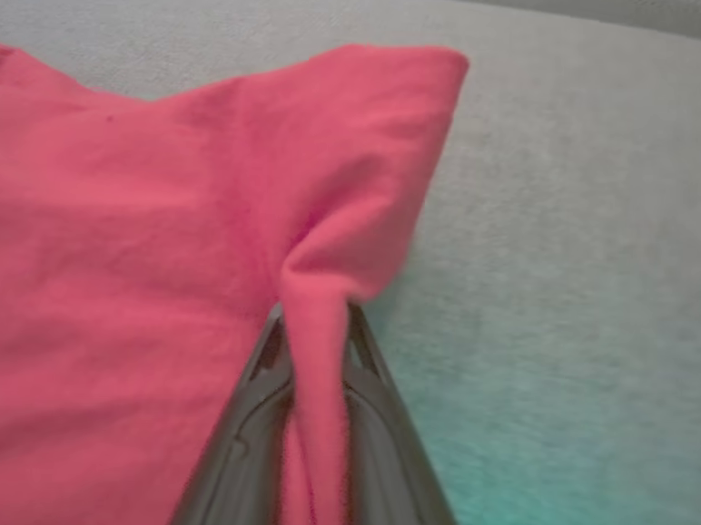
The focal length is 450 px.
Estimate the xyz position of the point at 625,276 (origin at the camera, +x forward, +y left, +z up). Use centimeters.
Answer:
(13.7, -8.0, -0.4)

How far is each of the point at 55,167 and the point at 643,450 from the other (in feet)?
0.532

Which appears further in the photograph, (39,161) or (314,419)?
(39,161)

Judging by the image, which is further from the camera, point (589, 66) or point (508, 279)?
point (589, 66)

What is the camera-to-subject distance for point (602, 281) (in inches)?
5.33

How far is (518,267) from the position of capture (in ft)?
0.448

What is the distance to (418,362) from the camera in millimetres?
117

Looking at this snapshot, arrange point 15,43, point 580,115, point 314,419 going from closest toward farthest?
1. point 314,419
2. point 580,115
3. point 15,43

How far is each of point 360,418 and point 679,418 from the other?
3.55 inches

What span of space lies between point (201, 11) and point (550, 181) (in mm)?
217

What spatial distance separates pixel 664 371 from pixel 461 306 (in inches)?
2.07

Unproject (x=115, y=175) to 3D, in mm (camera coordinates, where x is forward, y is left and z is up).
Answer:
(113, 62, 23)

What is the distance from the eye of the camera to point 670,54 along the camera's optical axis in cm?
25.1

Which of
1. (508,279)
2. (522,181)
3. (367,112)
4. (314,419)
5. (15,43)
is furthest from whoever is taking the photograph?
(15,43)

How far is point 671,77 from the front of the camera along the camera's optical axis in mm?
228

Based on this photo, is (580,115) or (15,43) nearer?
(580,115)

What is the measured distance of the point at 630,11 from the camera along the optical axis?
423 mm

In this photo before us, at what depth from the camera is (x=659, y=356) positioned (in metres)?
0.122

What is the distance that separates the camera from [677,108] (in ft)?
0.669

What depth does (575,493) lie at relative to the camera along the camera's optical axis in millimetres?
101

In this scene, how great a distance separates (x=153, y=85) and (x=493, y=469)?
197mm

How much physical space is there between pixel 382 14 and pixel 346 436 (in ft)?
0.850

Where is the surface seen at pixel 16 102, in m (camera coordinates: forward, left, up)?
(0.125, 0.100, 0.049)
